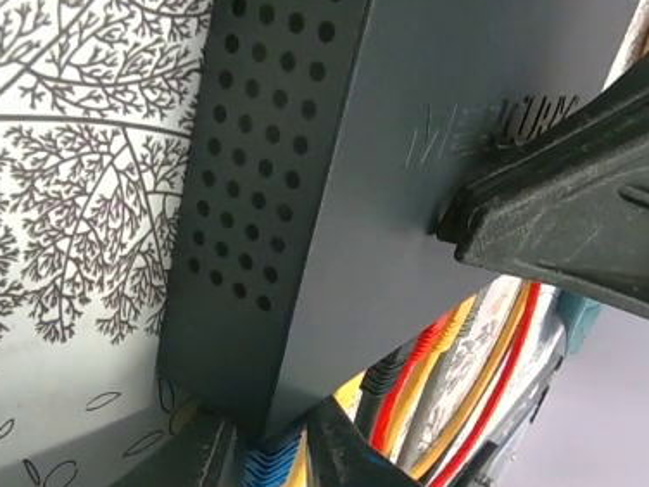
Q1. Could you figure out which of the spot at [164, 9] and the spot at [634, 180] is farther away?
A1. spot at [634, 180]

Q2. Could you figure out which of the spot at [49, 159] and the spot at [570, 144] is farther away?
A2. spot at [570, 144]

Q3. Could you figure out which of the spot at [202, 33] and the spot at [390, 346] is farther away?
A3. spot at [390, 346]

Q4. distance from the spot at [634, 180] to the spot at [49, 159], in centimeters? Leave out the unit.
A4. 11.4

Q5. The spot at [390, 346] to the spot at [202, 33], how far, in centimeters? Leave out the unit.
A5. 7.9

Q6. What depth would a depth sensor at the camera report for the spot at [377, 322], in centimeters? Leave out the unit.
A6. 13.5

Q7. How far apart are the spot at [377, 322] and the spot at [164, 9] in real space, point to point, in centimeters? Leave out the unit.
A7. 7.1

